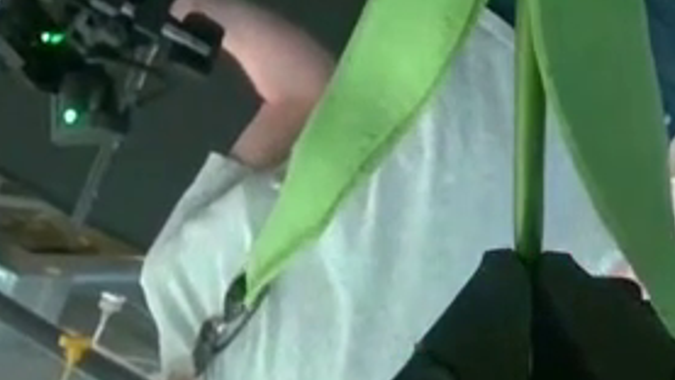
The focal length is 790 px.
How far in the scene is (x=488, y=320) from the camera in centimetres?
8.0

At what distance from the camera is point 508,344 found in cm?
7.4

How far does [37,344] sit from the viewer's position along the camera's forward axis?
3149 mm

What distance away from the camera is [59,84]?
813 millimetres

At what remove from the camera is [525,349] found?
0.074 metres

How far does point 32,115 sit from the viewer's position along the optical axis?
8.996 feet

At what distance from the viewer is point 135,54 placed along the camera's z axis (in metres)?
0.770

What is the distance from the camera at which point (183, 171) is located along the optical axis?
2.448m

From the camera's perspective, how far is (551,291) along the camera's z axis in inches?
3.44
